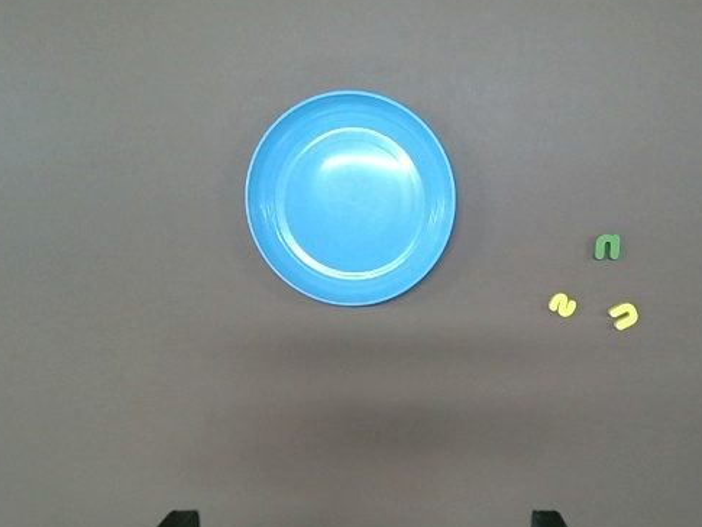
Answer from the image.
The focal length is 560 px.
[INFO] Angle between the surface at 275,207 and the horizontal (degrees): 24°
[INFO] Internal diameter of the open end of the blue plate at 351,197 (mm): 185 mm
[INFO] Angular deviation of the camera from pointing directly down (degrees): 9°
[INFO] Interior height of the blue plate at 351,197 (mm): 18 mm
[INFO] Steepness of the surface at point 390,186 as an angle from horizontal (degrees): 2°
